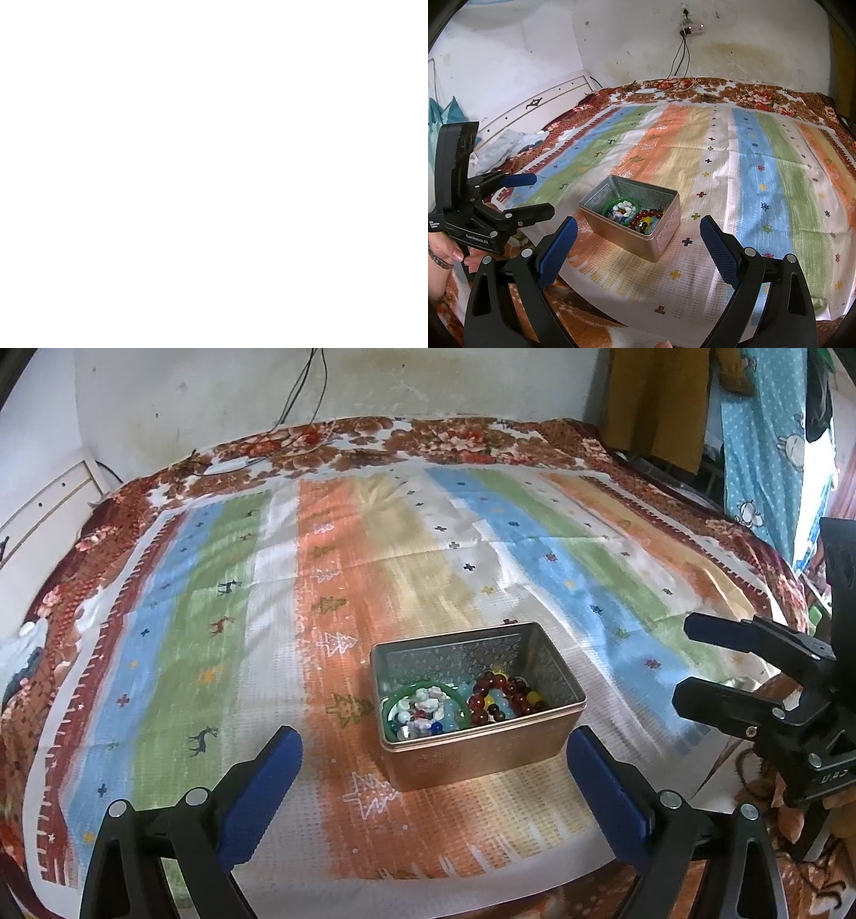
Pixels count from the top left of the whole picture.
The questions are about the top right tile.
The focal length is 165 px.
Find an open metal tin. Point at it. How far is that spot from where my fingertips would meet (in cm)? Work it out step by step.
Where the fingertips would meet: at (642, 221), depth: about 12.9 cm
Open metal tin: at (666, 214), depth: about 20.8 cm
Forward = object depth - fingertip depth = 20.8 - 12.9 = 7.9 cm
Right of the fingertips: about 3.1 cm
Down from the fingertips: about 1.4 cm
Total distance = sqrt(forward^2 + right^2 + down^2) = sqrt(7.9^2 + 3.1^2 + 1.4^2) = 8.6 cm
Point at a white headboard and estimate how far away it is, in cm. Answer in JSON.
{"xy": [548, 104], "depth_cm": 97.4}
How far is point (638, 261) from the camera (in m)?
0.226
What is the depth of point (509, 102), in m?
0.729
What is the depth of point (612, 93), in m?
1.137
